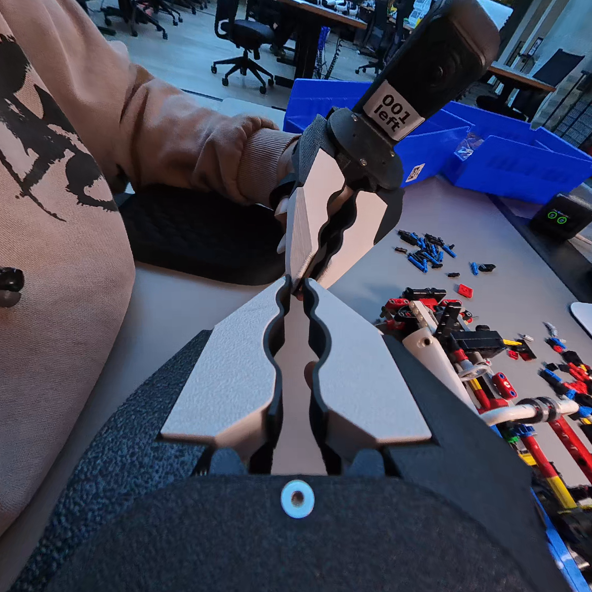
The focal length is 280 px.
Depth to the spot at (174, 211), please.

30.0 centimetres.

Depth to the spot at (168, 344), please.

22.0 centimetres.

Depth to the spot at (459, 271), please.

38.1 centimetres.

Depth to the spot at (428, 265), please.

37.2 centimetres.

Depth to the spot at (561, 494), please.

16.2 centimetres.

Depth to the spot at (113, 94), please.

28.0 centimetres.

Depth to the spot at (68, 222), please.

19.0 centimetres.

